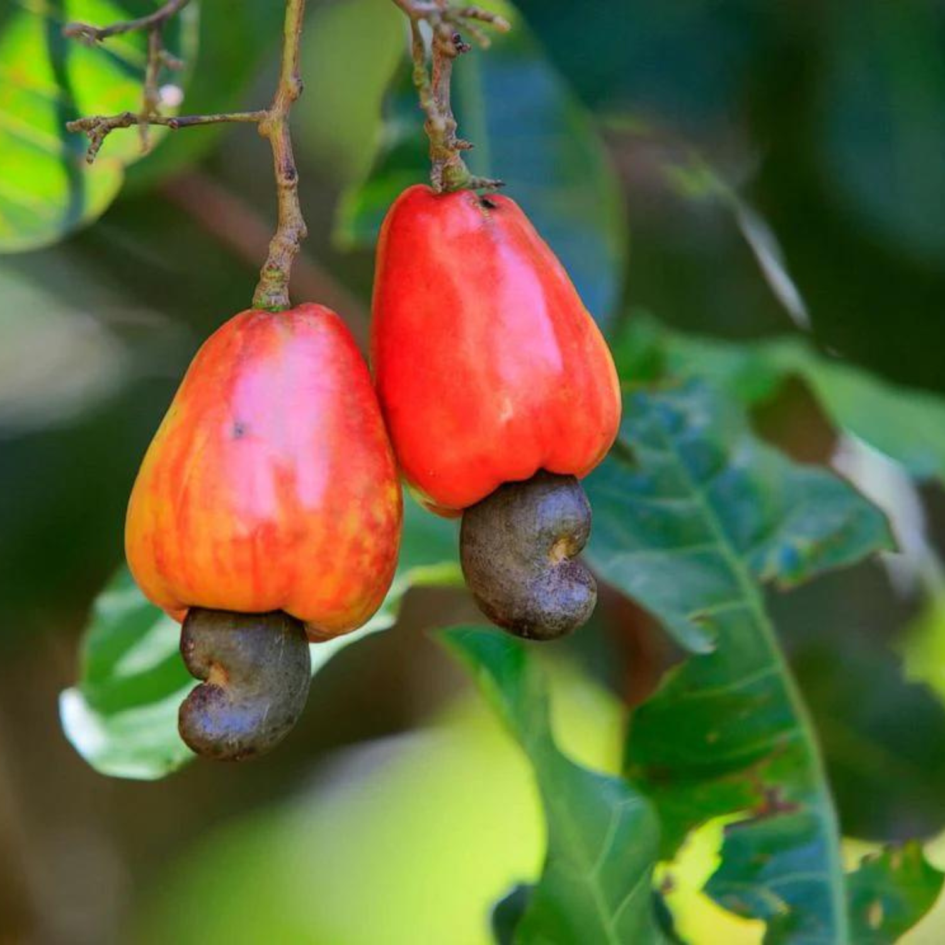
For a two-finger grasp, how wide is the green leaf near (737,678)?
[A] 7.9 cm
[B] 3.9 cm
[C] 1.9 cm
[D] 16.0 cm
A
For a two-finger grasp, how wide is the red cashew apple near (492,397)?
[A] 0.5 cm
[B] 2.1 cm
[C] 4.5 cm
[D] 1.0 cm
C
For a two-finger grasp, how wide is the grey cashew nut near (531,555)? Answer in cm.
2.4 cm.
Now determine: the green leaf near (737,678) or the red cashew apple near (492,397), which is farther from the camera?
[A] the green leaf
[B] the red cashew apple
A
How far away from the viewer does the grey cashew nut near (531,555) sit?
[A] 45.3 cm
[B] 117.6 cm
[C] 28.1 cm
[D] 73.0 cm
A
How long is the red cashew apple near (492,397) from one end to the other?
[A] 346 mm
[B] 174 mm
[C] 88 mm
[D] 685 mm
C
